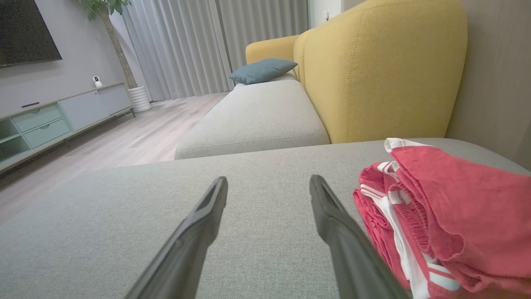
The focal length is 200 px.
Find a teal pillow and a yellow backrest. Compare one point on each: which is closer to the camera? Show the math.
Teal pillow: pixel (259, 72), depth ≈ 163.3 cm
Yellow backrest: pixel (384, 54), depth ≈ 47.4 cm
Compare the depths: 47.4 < 163.3
Closer to the camera: yellow backrest
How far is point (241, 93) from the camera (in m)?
1.27
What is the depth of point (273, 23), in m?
3.18
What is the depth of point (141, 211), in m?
0.35
